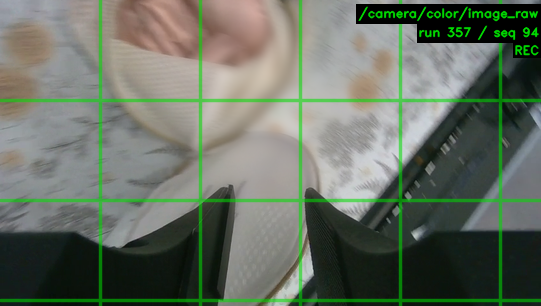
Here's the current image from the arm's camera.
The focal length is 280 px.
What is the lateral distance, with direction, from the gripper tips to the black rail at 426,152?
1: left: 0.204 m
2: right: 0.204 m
2
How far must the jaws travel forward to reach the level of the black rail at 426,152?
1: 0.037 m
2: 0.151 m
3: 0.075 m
2
